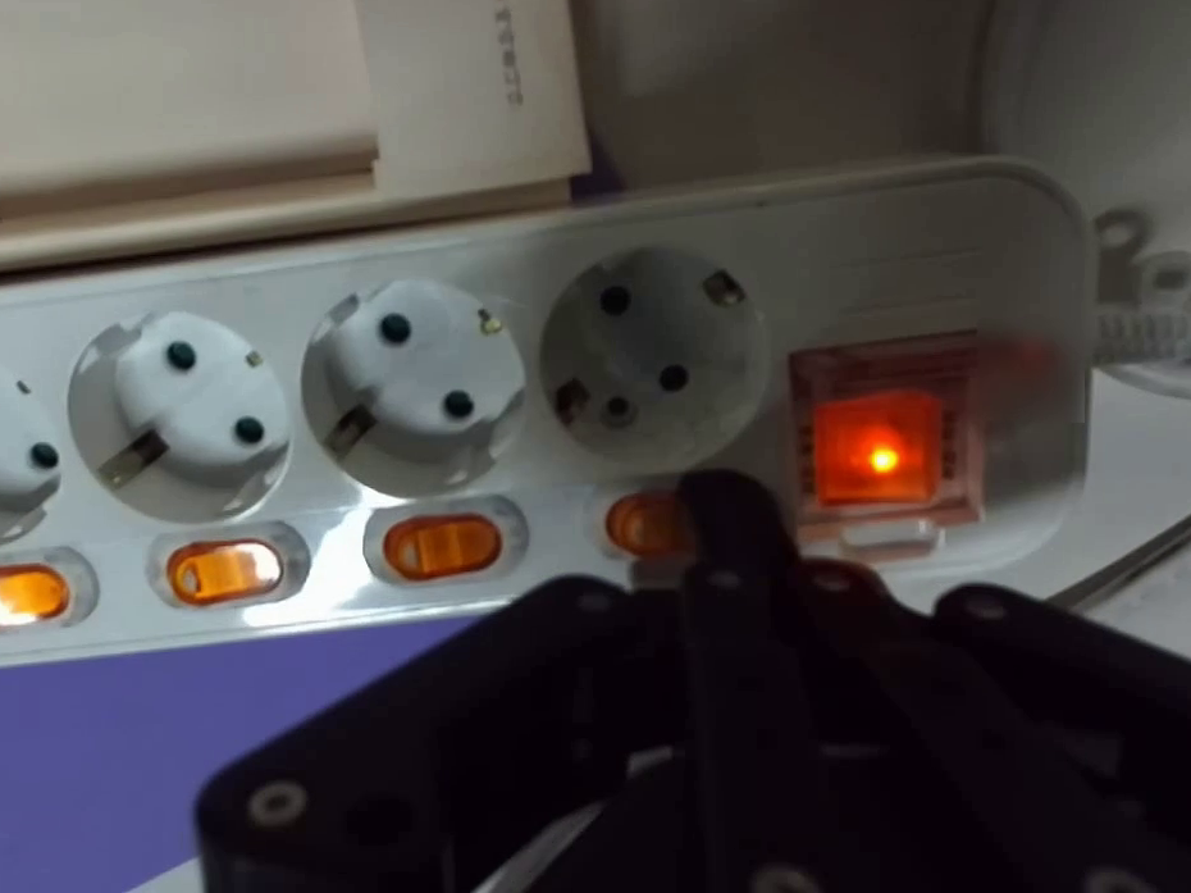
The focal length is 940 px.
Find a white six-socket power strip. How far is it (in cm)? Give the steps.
Pixel: (208, 449)
Edges: (389, 235), (425, 615)
Span in pixels = √((425 - 389)² + (615 - 235)²) = 382 px
True span ≈ 7.4 cm
Depth = focal length × true span / span in pixels = 940 × 7.4 / 382 = 18.2 cm
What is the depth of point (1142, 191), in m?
0.201
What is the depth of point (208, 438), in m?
0.190
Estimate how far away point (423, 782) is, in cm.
9.0
